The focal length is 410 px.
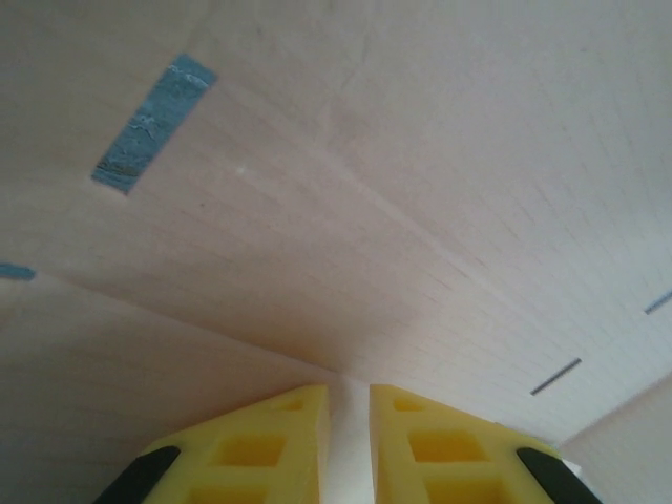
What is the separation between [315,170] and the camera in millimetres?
61

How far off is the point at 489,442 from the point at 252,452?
0.129 ft

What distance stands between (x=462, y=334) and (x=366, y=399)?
31 millimetres

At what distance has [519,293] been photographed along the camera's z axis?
0.356ft

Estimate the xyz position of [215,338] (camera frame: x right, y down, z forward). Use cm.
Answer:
(-2.1, 1.4, 6.8)

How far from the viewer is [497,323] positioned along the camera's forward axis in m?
0.112

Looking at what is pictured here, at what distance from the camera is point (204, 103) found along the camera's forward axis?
55 mm

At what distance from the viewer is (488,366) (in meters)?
0.123

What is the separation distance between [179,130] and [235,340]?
3.5 centimetres

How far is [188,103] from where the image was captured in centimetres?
5.4

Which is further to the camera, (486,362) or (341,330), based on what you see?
(486,362)

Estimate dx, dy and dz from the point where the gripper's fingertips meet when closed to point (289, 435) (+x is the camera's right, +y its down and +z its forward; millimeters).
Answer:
(-10, -5, -25)

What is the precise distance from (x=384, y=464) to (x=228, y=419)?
0.029 m

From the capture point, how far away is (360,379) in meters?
0.091

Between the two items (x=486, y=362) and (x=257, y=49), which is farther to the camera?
(x=486, y=362)

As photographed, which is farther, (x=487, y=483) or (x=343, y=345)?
(x=343, y=345)

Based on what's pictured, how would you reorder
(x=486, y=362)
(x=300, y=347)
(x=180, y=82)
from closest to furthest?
(x=180, y=82)
(x=300, y=347)
(x=486, y=362)

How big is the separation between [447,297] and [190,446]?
0.060m

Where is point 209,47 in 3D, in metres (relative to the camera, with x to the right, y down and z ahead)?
(-0.017, -0.026, 0.052)

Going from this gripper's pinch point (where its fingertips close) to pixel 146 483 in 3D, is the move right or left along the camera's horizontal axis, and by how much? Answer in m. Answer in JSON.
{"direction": "left", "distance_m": 0.028}

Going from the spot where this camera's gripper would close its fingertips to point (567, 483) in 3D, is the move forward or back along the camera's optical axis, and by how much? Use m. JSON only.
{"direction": "back", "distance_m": 0.039}

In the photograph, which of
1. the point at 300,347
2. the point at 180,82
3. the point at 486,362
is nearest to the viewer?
the point at 180,82

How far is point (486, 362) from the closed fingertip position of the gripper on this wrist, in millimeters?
50

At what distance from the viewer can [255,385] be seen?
7.9 centimetres

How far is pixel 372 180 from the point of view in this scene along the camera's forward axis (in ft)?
0.211

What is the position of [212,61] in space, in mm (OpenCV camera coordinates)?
(-17, -25, 53)
